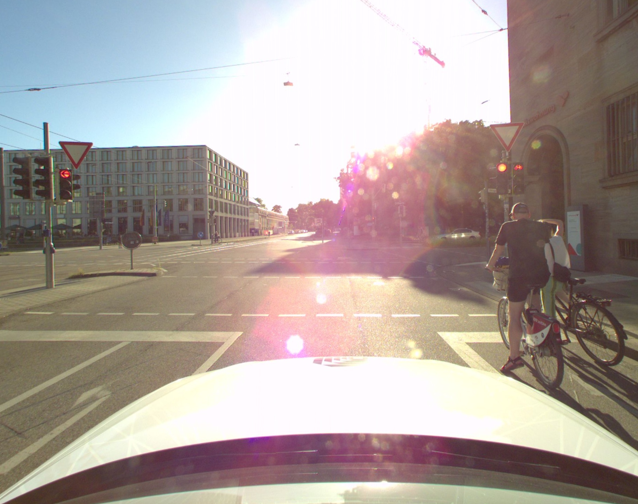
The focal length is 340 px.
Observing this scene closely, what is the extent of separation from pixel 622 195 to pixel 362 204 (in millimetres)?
41784

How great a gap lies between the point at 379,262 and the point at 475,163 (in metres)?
32.2

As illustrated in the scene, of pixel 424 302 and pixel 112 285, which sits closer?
pixel 424 302

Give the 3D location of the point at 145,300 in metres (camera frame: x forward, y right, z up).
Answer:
(7.99, -3.93, -1.06)

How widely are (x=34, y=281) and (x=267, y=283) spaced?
810 centimetres

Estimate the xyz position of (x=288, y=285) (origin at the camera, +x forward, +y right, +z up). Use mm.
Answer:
(9665, -833, -928)

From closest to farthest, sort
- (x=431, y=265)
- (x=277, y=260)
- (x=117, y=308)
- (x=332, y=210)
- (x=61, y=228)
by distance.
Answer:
(x=117, y=308) < (x=431, y=265) < (x=277, y=260) < (x=332, y=210) < (x=61, y=228)

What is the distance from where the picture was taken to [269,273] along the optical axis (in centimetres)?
1244

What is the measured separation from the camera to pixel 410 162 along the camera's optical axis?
4201 cm

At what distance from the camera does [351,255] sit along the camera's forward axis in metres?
19.9

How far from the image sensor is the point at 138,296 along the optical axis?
8.38 m

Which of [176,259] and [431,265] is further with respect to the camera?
[176,259]

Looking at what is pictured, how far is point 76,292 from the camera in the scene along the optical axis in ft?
29.1

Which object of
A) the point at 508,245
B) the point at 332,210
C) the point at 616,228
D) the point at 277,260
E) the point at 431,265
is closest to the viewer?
the point at 508,245

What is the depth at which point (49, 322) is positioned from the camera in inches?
248

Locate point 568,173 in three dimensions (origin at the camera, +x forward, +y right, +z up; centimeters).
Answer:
(1035, 808, 251)

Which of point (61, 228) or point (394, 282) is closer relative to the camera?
point (394, 282)

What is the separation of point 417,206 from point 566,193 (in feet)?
119

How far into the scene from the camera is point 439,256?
59.4 feet

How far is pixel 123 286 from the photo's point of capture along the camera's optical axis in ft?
31.9

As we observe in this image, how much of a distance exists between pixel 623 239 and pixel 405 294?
20.2 feet

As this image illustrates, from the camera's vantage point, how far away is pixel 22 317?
6625 millimetres

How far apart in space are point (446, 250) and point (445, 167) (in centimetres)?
2511
